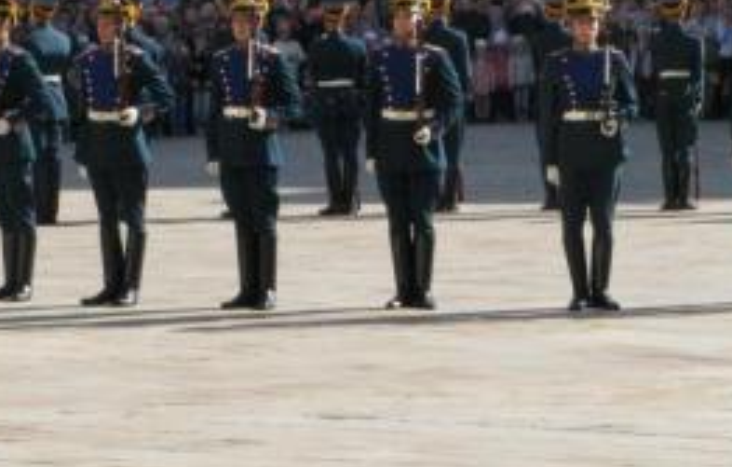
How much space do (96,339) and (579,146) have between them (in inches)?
129

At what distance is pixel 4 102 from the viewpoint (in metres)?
23.1

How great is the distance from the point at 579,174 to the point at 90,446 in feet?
21.4

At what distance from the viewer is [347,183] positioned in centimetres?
2987

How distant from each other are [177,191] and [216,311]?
12.0 metres

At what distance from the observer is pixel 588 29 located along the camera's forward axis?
21.8 m

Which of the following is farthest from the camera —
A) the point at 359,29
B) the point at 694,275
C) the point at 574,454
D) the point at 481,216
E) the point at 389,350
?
the point at 359,29

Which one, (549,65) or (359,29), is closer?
(549,65)

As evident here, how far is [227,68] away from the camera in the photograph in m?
22.1

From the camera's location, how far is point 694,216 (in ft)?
94.1

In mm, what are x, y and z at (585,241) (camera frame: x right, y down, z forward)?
(1504, 58, 23586)

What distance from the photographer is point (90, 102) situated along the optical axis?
22484mm

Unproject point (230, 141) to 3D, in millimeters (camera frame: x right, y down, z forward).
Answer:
(-862, -587, 21928)

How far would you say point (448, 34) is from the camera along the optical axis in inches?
1068

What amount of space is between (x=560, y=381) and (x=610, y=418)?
5.12 feet

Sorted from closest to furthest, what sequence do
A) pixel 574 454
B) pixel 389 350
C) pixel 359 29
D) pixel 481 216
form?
pixel 574 454 < pixel 389 350 < pixel 481 216 < pixel 359 29

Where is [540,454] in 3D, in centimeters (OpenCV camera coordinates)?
(75, 95, 1478)

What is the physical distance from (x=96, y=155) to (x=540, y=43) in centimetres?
1049

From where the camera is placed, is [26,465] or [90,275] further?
[90,275]

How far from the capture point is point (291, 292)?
75.4 ft

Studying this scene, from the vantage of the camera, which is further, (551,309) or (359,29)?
(359,29)

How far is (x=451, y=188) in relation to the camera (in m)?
30.1

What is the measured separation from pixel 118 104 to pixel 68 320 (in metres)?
1.61
